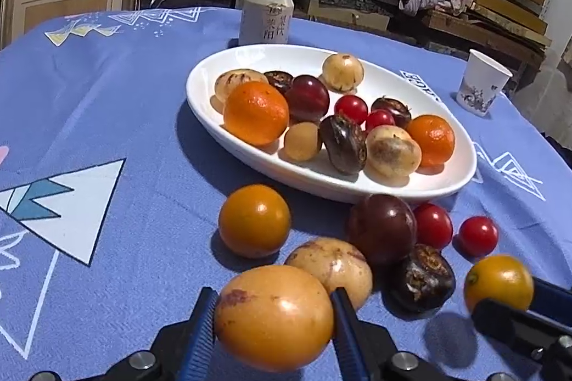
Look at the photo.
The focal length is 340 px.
Measured from the camera, the paper cup is 15.1 inches away.
Going straight from the dark plum at (381, 227) to the tan fruit at (332, 268) covers 1.4 inches.
In the depth comparison of the brown fruit at (421, 284) and the blue tablecloth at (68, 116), the closer one is the brown fruit.
For the dark plum versus the drink can, closer to the camera is the dark plum.
The real width of the large yellow-orange fruit at (274, 316) is roughly 1.5 inches.
When the tan fruit at (332, 268) and the large yellow-orange fruit at (274, 316) are compared by camera distance, the farther is the tan fruit.
